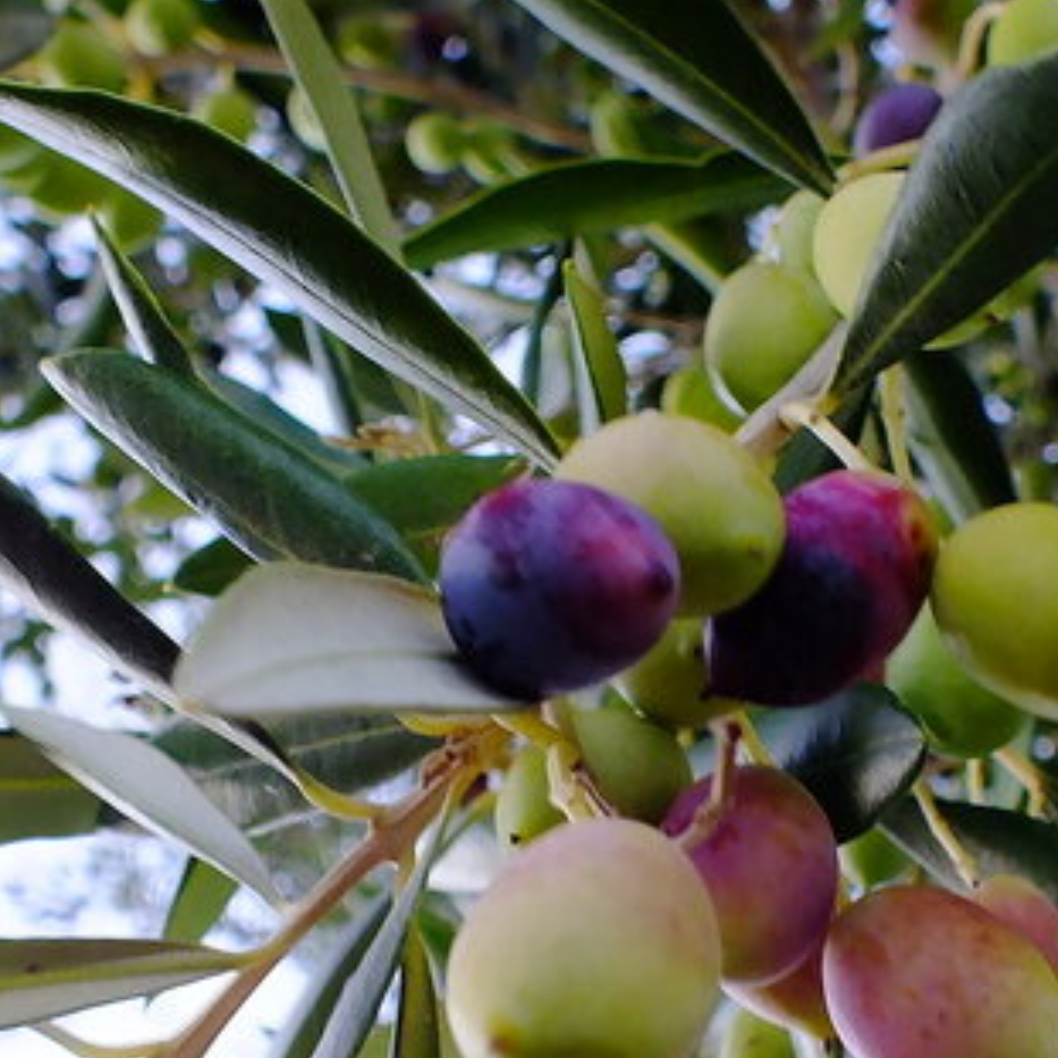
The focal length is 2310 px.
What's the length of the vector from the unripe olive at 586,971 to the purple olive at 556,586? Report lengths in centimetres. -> About 2.6 cm, straight-line.
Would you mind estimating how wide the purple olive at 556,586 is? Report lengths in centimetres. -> My estimate is 1.6 cm.
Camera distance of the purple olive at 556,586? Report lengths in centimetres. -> Roughly 15.5 cm.
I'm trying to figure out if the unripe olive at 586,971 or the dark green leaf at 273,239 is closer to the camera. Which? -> Closer: the unripe olive
